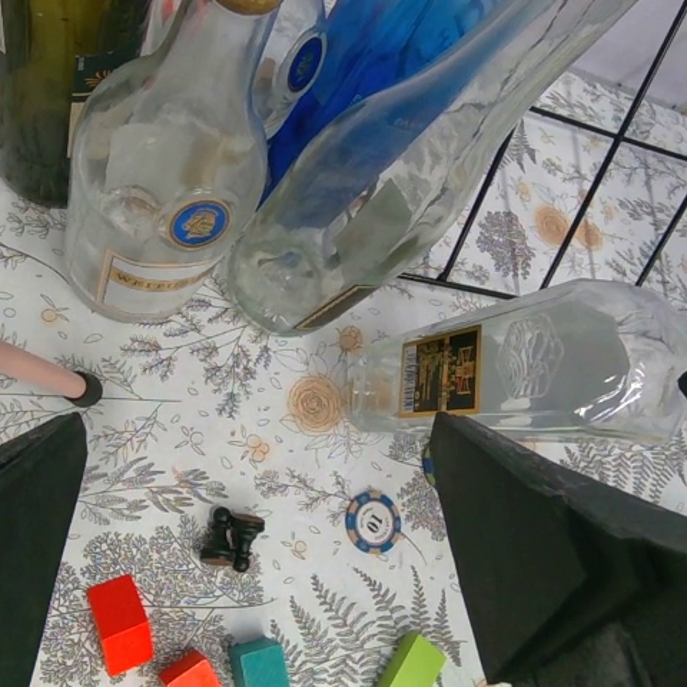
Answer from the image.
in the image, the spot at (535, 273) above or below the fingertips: above
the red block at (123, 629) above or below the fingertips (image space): below
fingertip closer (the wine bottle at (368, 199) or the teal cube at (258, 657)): the wine bottle
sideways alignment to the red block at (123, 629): left by 7cm
